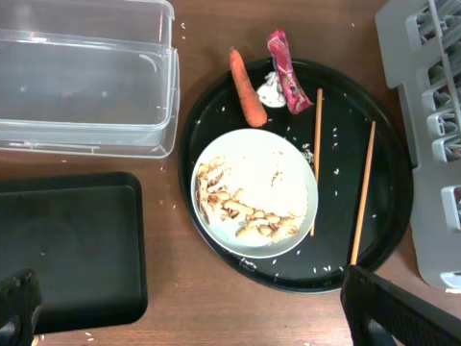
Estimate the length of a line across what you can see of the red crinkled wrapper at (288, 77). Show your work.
Real size ~ 13.1 cm
Endpoints: (272, 33), (302, 111)
Size in pixels = sqrt((302 - 272)**2 + (111 - 33)**2) = 84 px
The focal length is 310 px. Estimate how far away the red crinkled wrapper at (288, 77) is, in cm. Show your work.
Distance from the camera = focal length * real size / size in pixels = 310 * 13.1 / 84 = 48.3 cm
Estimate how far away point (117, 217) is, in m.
0.43
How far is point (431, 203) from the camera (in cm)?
44.9
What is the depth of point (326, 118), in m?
0.51
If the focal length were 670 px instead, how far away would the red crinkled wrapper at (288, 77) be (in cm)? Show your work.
Distance from the camera = focal length * real size / size in pixels = 670 * 13.1 / 84 = 104.5 cm
